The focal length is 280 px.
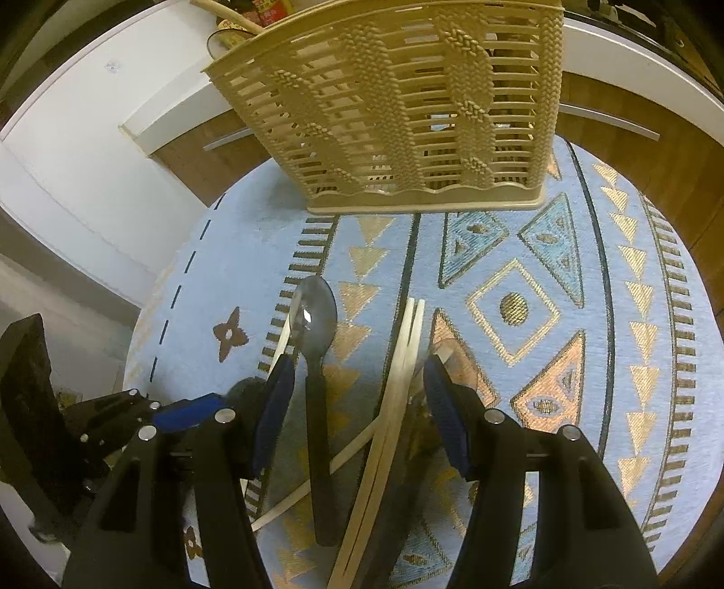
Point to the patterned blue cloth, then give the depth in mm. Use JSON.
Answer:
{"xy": [588, 281], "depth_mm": 127}

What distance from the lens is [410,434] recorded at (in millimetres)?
132

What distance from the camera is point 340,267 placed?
189mm

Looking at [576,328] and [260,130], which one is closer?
[576,328]

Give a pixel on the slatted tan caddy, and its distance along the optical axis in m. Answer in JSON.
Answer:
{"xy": [398, 108], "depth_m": 0.114}

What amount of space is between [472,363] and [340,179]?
14.1 centimetres

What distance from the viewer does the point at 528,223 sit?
155mm

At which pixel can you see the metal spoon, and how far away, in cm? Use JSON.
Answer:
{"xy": [316, 312], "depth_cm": 17.2}

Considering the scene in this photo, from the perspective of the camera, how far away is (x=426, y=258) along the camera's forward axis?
17.0 centimetres

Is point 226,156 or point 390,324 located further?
point 226,156

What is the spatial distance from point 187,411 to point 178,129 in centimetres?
40.7

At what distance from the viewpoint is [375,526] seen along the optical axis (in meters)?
0.11

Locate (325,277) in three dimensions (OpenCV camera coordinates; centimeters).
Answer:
(-2.5, -1.2, 19.0)

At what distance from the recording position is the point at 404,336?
154mm

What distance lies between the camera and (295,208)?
0.23 metres

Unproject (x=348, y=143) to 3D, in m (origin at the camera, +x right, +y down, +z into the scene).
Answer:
(-0.007, -0.087, 0.144)

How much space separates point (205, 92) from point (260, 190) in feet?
0.57

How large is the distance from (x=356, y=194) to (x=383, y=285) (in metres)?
0.07

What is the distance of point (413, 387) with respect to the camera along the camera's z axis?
141mm

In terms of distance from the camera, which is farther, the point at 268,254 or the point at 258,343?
the point at 268,254
